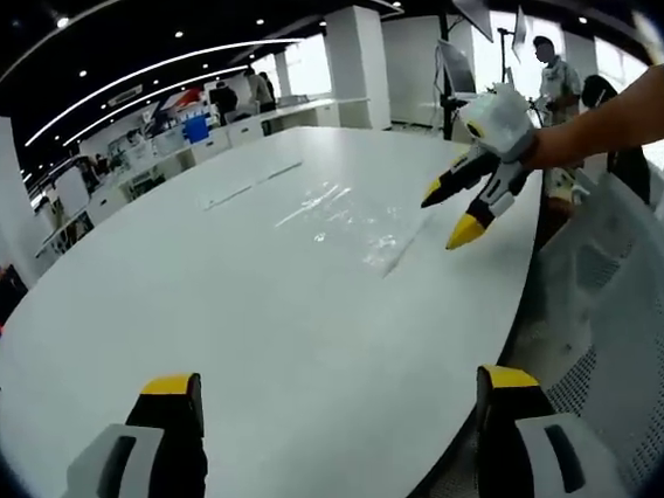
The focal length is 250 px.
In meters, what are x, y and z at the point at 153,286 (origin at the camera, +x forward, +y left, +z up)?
(0.314, 0.282, -0.056)

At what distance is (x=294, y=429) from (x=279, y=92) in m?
6.305

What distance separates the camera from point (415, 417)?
0.147 metres

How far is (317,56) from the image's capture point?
392.5 centimetres

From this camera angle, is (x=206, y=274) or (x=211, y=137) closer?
(x=206, y=274)

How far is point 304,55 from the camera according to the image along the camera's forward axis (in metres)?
4.063

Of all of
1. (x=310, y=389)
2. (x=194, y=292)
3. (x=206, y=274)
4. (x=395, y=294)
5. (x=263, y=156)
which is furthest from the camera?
(x=263, y=156)

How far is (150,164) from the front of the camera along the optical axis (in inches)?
66.71

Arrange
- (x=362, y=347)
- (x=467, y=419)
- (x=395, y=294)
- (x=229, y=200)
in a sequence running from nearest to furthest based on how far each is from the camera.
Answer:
(x=467, y=419)
(x=362, y=347)
(x=395, y=294)
(x=229, y=200)

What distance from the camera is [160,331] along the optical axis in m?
0.242

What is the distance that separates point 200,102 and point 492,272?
19.813 feet

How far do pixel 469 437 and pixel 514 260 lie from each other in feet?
0.761

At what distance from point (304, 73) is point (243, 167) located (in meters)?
5.056

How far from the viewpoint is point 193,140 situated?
6.533 feet

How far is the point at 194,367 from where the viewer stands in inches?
7.97

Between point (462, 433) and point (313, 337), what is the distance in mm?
158

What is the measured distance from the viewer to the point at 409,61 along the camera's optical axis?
337.1cm

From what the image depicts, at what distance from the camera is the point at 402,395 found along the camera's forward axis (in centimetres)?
16.4

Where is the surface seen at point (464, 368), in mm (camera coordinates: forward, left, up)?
(170, -113, -101)

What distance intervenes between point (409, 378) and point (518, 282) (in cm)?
18.0

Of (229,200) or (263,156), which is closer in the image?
(229,200)

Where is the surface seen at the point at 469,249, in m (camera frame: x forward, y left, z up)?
(0.289, -0.179, 0.001)

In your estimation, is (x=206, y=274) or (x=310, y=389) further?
(x=206, y=274)
